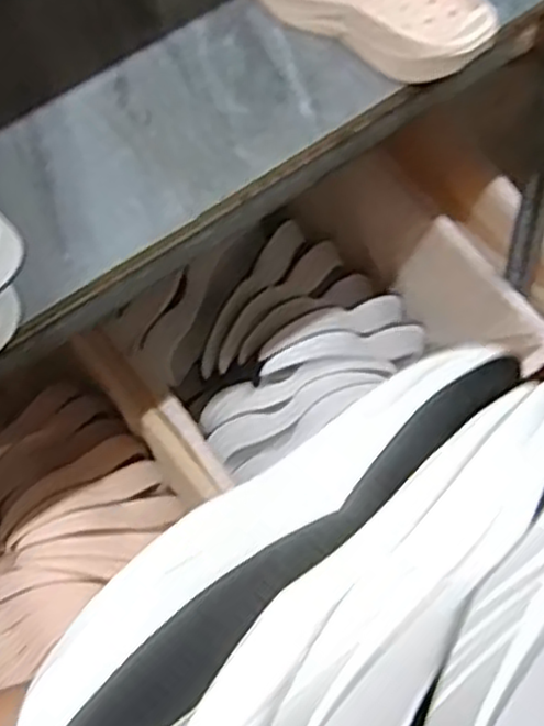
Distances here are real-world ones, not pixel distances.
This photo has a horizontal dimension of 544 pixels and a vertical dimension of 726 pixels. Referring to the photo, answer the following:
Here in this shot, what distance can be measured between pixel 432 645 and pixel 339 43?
573mm

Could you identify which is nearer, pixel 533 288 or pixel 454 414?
pixel 454 414

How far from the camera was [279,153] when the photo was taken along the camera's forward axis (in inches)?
24.51

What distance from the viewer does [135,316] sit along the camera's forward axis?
3.994ft

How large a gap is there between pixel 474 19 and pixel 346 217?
2.266ft

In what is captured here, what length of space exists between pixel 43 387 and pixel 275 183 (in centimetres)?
80.4

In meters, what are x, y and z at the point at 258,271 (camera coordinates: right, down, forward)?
(-0.021, -0.144, 1.284)

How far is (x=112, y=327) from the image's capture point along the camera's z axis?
1.222 meters

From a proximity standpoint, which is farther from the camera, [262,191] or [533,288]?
[533,288]

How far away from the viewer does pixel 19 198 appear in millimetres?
619

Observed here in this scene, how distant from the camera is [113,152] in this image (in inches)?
25.67

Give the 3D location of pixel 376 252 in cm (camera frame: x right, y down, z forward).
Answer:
(16.5, -17.3, 128.7)

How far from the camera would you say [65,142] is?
2.153 feet

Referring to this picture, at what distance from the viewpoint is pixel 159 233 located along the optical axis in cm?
59.9

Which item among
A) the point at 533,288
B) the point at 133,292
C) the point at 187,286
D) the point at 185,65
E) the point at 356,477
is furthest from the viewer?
the point at 187,286

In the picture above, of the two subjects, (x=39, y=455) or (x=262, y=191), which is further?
(x=39, y=455)

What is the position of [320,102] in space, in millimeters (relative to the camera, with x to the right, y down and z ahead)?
(38, -202, 649)

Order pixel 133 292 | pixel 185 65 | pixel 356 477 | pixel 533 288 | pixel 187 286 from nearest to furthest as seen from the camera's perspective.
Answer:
pixel 356 477, pixel 133 292, pixel 185 65, pixel 533 288, pixel 187 286

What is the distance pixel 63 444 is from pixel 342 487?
1061mm

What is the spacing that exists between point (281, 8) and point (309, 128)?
13.0 cm

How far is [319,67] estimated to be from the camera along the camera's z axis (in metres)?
0.669

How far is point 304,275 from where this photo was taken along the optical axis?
4.236ft

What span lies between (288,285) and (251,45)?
0.608 meters
